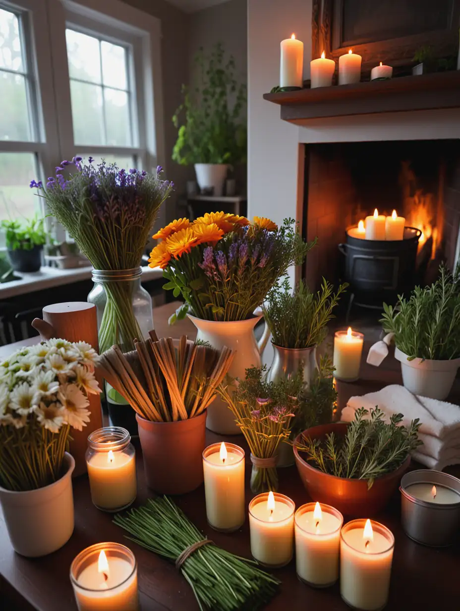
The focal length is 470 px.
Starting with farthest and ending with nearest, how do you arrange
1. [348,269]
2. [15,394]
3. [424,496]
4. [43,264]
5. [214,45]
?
[214,45] > [43,264] > [348,269] > [424,496] > [15,394]

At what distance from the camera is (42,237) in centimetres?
252

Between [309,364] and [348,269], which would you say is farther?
[348,269]

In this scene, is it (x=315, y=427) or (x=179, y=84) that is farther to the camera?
(x=179, y=84)

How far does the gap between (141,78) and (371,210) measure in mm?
1793

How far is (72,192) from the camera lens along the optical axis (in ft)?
2.77

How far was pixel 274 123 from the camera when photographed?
2.21m

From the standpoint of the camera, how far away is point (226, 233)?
0.86 metres

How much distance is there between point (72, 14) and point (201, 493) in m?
2.86

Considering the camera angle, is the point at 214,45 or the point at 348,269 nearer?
the point at 348,269

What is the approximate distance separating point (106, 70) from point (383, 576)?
3.18m

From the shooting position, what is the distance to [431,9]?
1.76 m

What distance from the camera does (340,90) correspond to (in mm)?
1788

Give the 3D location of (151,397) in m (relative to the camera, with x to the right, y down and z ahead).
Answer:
(-0.12, 0.14, 0.71)

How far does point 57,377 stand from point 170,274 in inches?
12.8

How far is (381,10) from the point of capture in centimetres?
184

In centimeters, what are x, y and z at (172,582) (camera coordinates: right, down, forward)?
(-7, 34, 58)

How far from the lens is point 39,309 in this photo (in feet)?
6.18

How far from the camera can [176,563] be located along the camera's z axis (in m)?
0.60

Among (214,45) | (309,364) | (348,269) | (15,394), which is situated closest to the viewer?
(15,394)

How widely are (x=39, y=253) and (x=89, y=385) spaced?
212cm

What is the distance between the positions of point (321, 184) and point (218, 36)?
5.33ft

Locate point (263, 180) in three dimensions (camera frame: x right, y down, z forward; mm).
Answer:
(163, -608, 2281)
